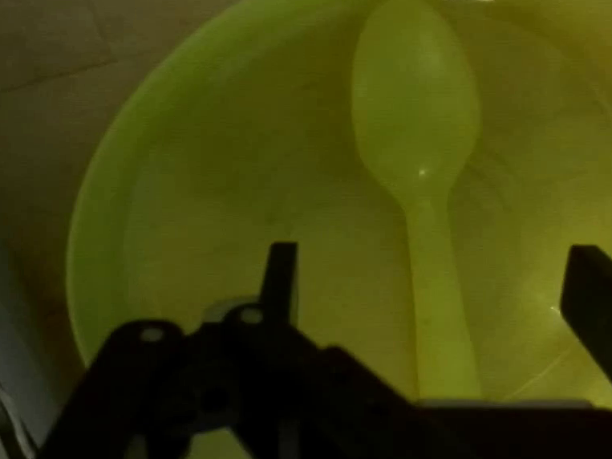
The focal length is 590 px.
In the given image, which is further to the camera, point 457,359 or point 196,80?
point 457,359

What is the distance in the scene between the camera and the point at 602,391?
0.708ft

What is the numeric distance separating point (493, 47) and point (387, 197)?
5.0cm

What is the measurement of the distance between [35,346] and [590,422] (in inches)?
4.74

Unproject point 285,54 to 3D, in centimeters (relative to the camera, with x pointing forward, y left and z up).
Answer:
(15.0, 0.5, 4.5)

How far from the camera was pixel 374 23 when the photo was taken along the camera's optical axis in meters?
0.15

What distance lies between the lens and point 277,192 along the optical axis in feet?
0.55

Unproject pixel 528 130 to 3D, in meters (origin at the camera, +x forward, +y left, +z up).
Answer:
(0.166, -0.064, 0.028)

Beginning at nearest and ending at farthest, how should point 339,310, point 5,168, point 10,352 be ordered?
point 10,352 → point 5,168 → point 339,310

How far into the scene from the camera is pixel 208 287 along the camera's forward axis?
18.2cm

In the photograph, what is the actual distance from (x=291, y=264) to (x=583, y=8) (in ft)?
0.33

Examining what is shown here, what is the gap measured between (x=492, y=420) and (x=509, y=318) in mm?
114

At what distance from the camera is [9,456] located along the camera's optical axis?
160mm

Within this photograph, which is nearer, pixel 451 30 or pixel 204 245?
pixel 451 30

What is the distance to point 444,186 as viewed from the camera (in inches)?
6.59

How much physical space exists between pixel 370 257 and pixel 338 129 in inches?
1.70

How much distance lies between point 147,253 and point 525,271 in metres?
0.12

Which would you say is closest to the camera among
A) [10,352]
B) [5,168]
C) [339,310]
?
[10,352]

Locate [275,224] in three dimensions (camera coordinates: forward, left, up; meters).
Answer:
(0.173, 0.009, 0.002)

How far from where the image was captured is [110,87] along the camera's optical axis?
0.15m

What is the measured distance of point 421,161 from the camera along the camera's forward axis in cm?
16.0

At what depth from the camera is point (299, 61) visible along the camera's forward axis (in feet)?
0.49

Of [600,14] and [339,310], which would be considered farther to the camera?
[339,310]
